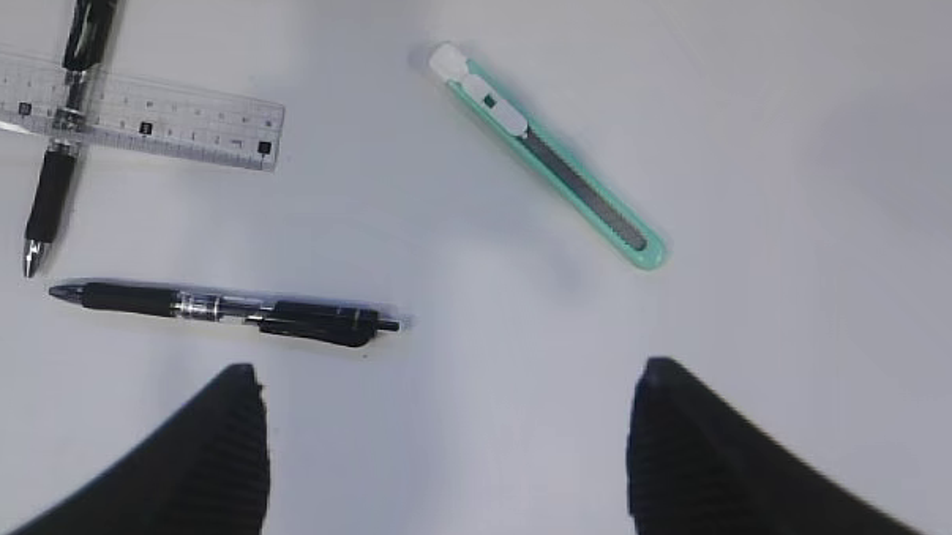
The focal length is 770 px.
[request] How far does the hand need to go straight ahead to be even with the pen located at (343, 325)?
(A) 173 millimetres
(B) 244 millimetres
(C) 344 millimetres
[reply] A
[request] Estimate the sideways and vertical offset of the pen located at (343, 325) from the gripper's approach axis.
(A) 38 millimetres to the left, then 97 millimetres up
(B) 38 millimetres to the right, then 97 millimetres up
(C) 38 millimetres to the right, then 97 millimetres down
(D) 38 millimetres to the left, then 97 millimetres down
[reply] D
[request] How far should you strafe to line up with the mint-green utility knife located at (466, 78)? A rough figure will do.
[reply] 14 millimetres to the right
